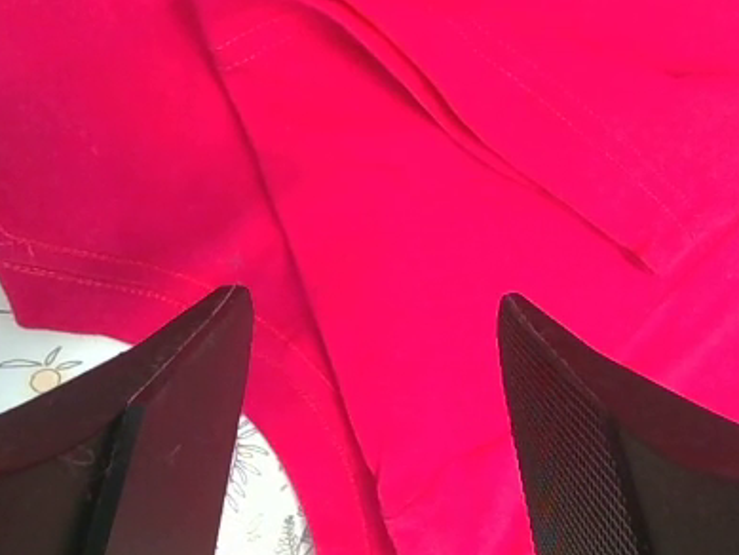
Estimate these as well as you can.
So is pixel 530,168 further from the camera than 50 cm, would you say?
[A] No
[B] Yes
A
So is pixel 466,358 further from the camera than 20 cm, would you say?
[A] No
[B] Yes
B
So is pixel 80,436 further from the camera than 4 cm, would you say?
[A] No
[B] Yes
B
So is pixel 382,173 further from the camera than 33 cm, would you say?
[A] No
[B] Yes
A
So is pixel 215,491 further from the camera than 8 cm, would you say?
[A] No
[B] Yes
B
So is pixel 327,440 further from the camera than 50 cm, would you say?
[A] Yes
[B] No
B
